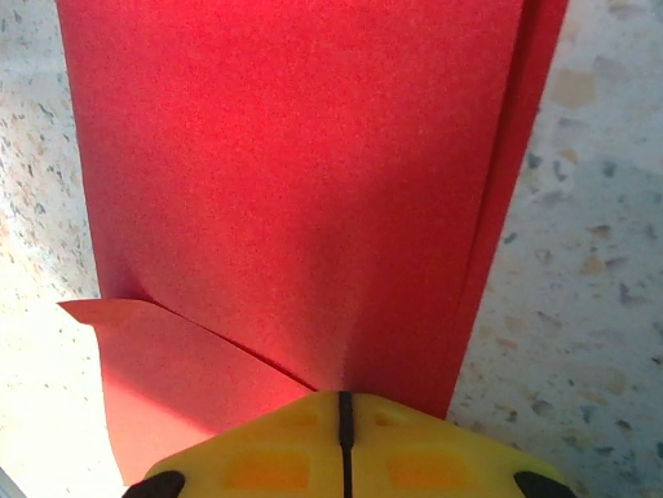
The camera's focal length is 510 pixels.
Looking at this photo, is point (x=168, y=476) or point (x=402, y=383) farther from where the picture was taken?
Point (x=402, y=383) is farther.
in the picture how much farther away point (x=347, y=210) is than point (x=602, y=52)
1 in, approximately.
Point (x=344, y=282) nearer to the lens than point (x=61, y=295)? Answer yes or no.
Yes.
What is the distance between the camera and point (x=474, y=369)?
About 3 in from the camera.
